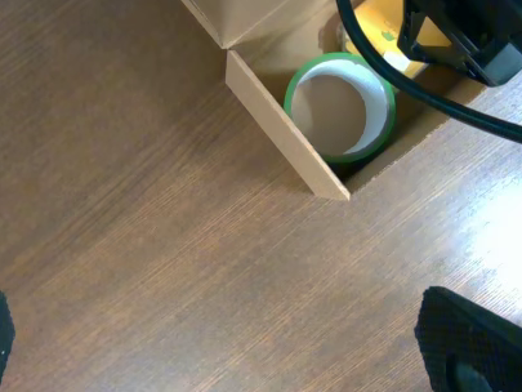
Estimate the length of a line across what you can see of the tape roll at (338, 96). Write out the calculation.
Physical size ≈ 9.0 cm
Opposite edges: (308, 62), (378, 148)
Apparent size = √((378 - 308)² + (148 - 62)²) = 111 px
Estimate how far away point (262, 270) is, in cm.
38.3
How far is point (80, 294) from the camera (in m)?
0.384
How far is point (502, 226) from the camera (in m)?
0.380
